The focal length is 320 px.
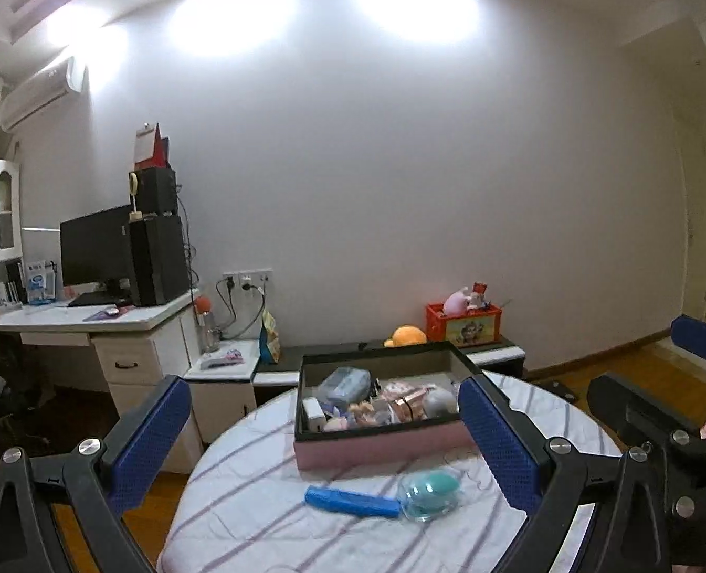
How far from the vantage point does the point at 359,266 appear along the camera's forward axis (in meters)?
1.522

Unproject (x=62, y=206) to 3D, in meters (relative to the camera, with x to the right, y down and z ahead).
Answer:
(-1.740, -0.490, 1.316)

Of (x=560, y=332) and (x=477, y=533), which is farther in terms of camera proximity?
(x=560, y=332)

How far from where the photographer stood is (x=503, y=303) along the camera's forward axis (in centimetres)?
163.1

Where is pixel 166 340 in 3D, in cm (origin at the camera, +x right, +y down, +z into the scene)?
(-70.3, 20.7, 106.7)

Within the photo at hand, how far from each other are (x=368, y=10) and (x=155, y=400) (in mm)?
1936

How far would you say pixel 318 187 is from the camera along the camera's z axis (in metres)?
1.435

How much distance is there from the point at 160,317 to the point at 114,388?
0.378 m

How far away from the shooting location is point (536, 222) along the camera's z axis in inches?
61.66

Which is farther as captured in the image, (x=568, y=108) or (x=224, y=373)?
(x=568, y=108)

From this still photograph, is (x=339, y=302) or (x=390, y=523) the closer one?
(x=390, y=523)

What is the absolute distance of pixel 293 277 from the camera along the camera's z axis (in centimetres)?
150.5

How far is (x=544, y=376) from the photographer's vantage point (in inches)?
68.07

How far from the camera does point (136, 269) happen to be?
109.7cm

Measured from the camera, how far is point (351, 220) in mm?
1478

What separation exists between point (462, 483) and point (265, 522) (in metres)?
0.220

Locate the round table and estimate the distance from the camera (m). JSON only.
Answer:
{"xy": [330, 556], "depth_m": 0.220}

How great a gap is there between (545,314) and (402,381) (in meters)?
1.534
